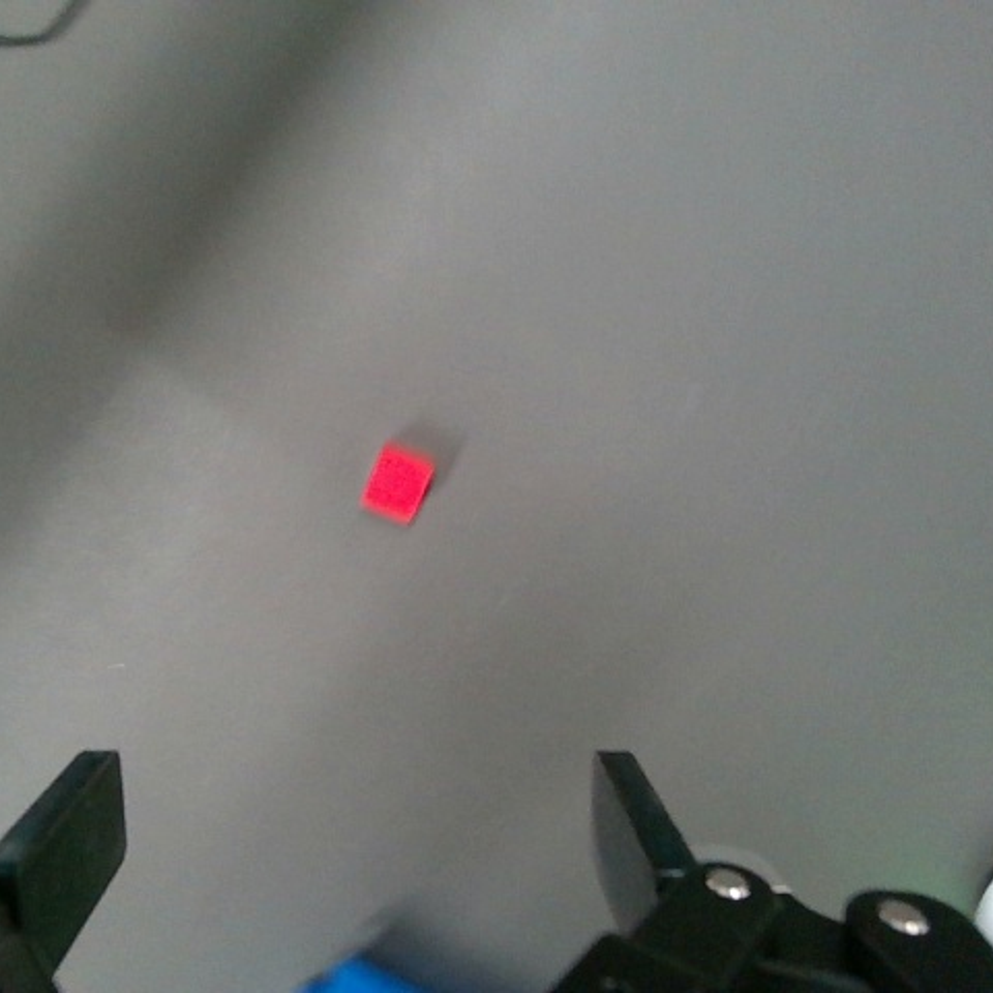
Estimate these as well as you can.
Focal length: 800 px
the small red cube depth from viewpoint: 21.7 in.
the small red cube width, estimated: 1.6 in.
